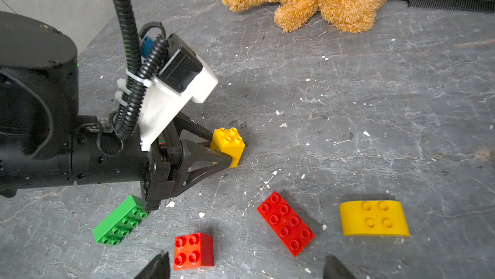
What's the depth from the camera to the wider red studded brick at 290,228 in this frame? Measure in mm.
231

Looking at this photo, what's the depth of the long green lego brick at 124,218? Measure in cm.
27.2

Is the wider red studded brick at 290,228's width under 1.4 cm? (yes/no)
no

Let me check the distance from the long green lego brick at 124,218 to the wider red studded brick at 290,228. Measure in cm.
21.4

